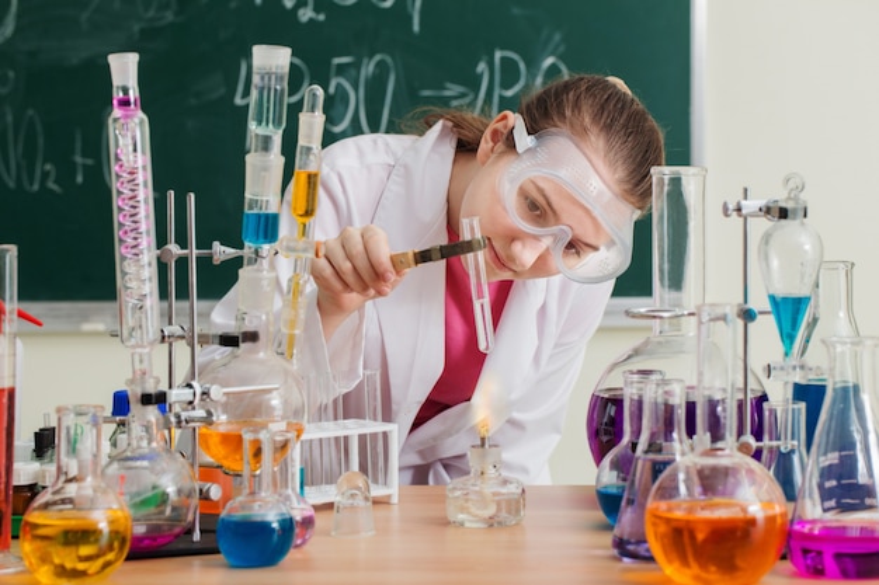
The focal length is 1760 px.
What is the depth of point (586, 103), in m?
2.11
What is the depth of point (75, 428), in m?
1.44
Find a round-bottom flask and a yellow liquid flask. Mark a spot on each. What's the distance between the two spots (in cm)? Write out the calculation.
Round-bottom flask: pixel (152, 479), depth ≈ 151.1 cm
Yellow liquid flask: pixel (253, 379), depth ≈ 153.2 cm
Difference across the image ≈ 11.9 cm
Depth difference = 153.2 − 151.1 = 2.1 cm
Straight-line distance = √(difference across the image² + depth difference²) = √(11.9² + 2.1²) = 12.1 cm
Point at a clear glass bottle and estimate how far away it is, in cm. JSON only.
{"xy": [667, 310], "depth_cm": 165.1}
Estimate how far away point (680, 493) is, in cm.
142.0
